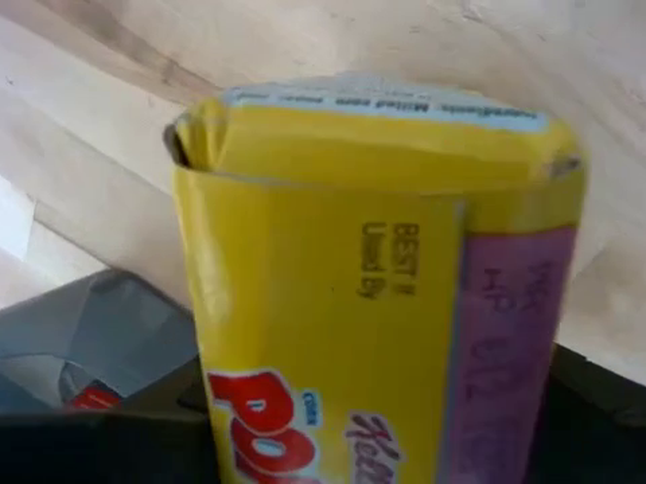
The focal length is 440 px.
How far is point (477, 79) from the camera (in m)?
0.14
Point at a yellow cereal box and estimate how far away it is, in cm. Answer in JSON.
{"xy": [380, 195], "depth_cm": 4.8}
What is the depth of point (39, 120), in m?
0.20
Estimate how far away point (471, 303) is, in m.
0.05
